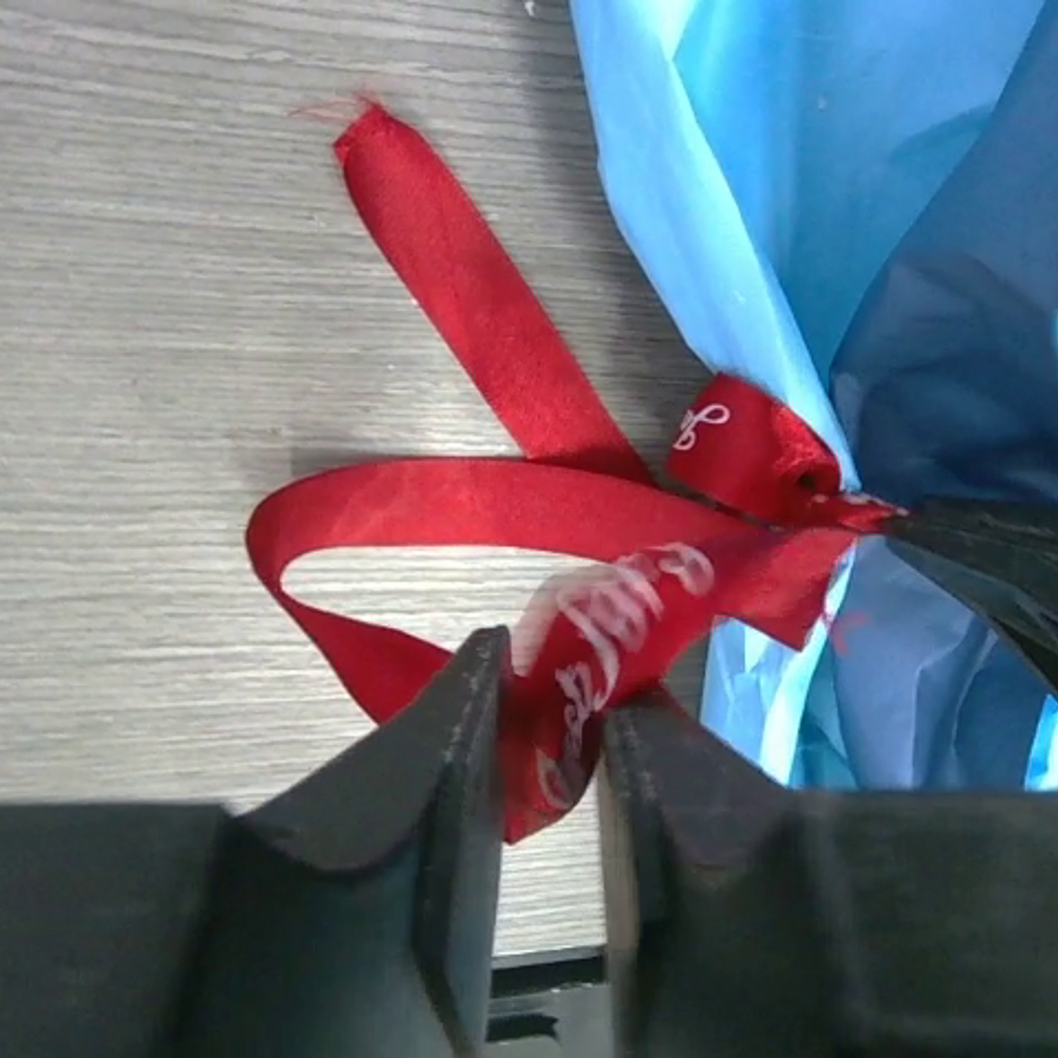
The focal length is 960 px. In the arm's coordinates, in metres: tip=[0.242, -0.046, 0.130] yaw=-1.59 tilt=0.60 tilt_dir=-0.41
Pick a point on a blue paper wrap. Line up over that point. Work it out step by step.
Blue paper wrap: at (1015, 221)
Going straight down, the gripper lands at: (442, 467)
Gap right in the picture ≈ 0.110 m
Gap up in the picture ≈ 0.063 m
Picture right, in the arm's axes = (cos(yaw), sin(yaw)) = (cos(-1.59), sin(-1.59)) = (-0.019, -1.000)
Picture up, in the arm's axes = (-sin(yaw), cos(yaw)) = (1.000, -0.019)
Move = gap right · picture right + gap up · picture up = 0.110 · (-0.019, -1.000) + 0.063 · (1.000, -0.019) = (0.061, -0.111) m
Goal = tip + move = (0.242, -0.046) + (0.061, -0.111) = (0.303, -0.157) m
Distance to move = √(0.061² + (-0.111)²) = 0.127 m
Lined up before moving (within 0.02 m)? 0.127 ≥ 0.02, so no
